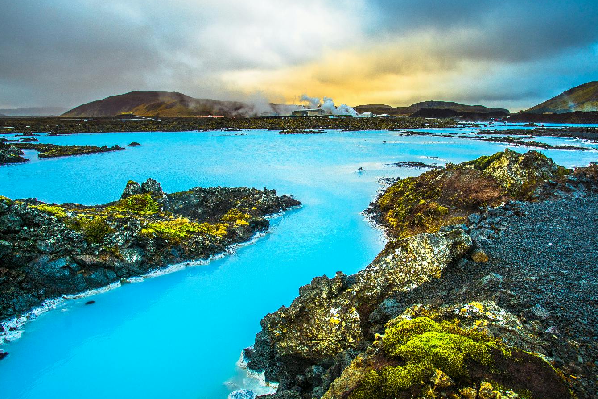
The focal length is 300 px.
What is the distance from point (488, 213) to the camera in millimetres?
10989

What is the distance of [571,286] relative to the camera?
5.48 meters

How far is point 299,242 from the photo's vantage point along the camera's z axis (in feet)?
46.3

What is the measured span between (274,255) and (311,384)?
760 centimetres

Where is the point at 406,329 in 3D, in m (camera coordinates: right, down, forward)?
(1.58, 1.89, 4.40)

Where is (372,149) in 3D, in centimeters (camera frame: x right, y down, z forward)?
(1093, -747, 4368)

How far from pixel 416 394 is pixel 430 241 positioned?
456 cm

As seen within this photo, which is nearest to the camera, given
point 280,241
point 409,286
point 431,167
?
point 409,286

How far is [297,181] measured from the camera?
1012 inches

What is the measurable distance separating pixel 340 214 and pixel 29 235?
13294 millimetres

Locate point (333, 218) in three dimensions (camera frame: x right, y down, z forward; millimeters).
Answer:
(1965, 1048, 16703)

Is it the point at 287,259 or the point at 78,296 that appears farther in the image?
the point at 287,259

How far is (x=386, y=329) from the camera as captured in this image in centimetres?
483

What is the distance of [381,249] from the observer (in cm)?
1289

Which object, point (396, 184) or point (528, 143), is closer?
point (396, 184)

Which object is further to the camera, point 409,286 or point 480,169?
point 480,169

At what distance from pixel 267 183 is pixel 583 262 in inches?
808

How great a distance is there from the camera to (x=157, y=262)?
11172 mm

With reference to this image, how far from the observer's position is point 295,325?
6.72 meters

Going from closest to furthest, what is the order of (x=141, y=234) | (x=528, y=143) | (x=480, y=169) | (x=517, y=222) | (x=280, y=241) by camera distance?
(x=517, y=222) < (x=141, y=234) < (x=280, y=241) < (x=480, y=169) < (x=528, y=143)

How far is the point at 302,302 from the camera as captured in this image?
23.8ft

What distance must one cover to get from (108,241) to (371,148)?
130ft

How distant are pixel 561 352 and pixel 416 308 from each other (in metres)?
1.89
